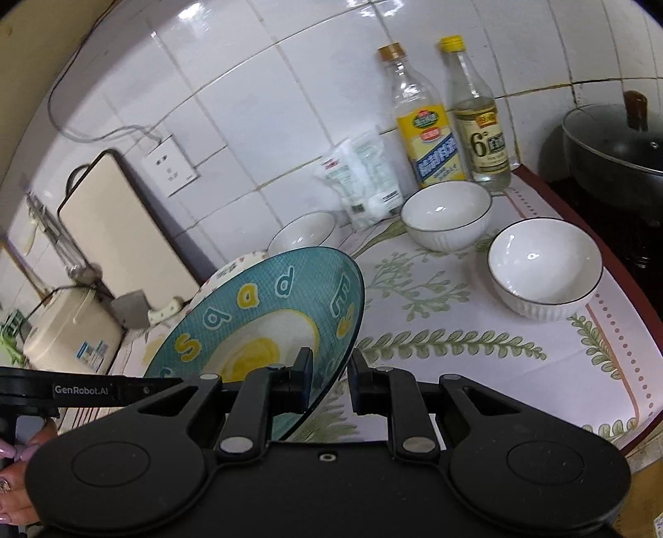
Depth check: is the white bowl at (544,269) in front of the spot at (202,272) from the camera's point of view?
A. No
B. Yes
B
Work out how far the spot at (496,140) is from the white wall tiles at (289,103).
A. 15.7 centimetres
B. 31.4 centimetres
B
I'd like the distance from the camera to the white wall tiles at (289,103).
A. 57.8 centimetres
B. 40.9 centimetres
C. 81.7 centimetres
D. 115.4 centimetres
B
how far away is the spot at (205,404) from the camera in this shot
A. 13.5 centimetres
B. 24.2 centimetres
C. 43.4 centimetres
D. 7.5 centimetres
D
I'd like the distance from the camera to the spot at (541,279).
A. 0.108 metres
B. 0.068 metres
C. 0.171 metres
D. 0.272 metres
D
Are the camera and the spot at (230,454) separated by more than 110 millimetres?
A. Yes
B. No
B
